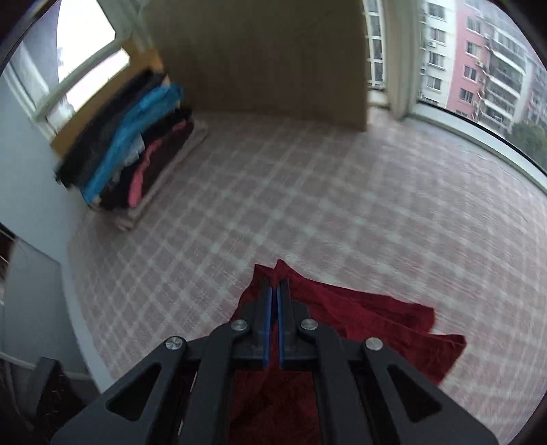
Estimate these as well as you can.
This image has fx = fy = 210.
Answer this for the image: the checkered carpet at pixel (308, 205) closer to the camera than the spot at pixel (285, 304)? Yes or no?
no

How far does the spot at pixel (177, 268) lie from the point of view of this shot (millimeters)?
271 mm

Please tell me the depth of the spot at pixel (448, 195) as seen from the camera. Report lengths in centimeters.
22.3 cm

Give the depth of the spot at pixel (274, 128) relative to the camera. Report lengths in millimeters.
365 mm

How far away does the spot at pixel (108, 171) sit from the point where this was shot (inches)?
9.7 in

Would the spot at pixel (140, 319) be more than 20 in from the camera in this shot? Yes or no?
no

